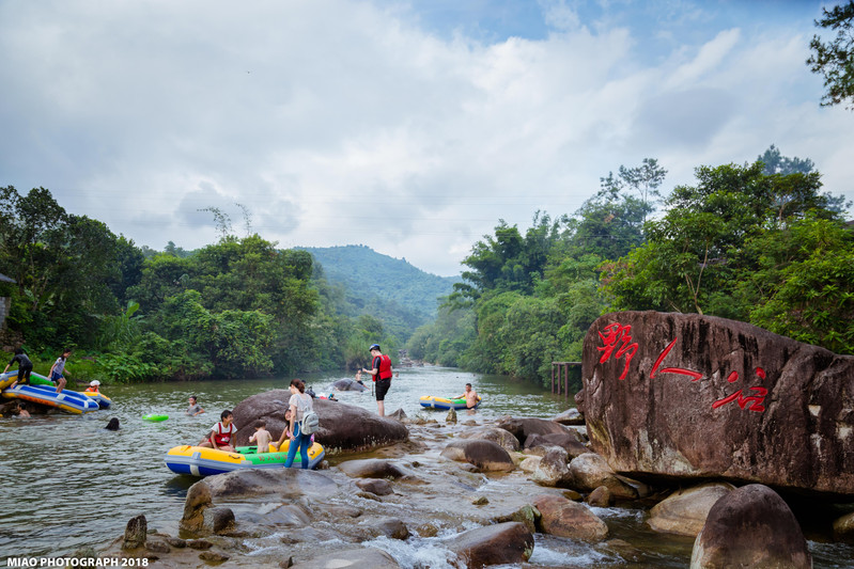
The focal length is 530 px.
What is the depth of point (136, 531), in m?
5.219
